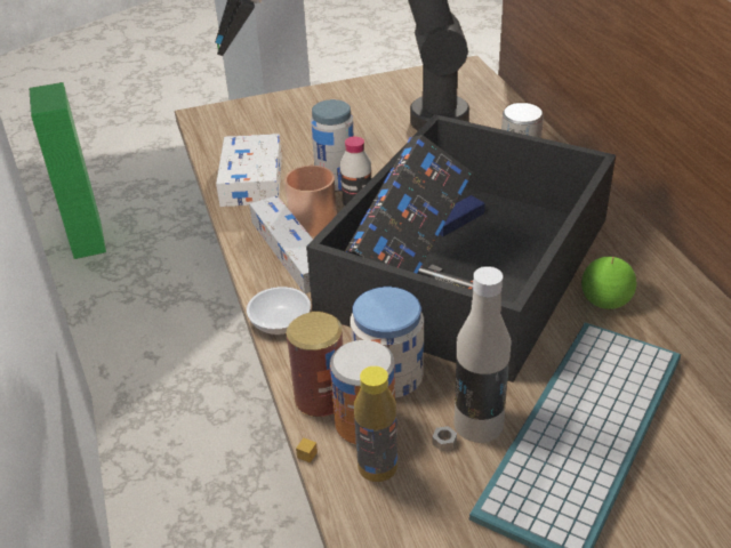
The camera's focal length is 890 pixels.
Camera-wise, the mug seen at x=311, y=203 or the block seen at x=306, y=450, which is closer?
The block.

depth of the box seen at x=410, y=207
Roughly 118.0 centimetres.

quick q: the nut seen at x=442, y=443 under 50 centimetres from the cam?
No.

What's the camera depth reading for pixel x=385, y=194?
Roughly 117.2 centimetres.

